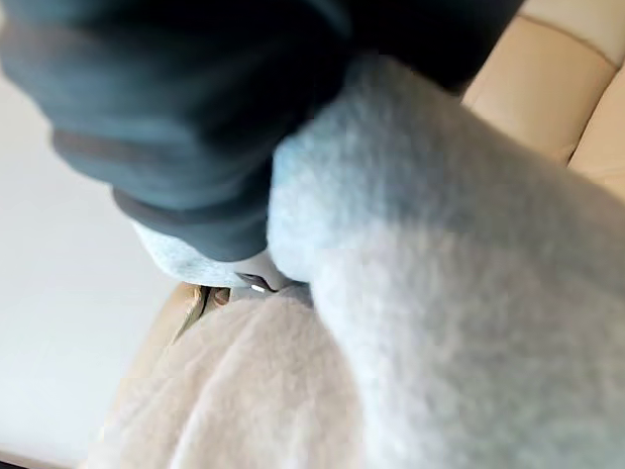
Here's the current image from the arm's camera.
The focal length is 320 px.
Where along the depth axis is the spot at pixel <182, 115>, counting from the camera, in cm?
About 6.0 cm.
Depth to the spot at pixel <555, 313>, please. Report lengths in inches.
It's about 2.7 in away.
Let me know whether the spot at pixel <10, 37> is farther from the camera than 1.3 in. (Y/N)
Y.
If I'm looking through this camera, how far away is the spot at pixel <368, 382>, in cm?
Somewhere near 7.5 cm.
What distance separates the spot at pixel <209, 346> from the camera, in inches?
Roughly 3.2 in.
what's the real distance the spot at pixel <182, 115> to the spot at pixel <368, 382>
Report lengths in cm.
~7.1 cm
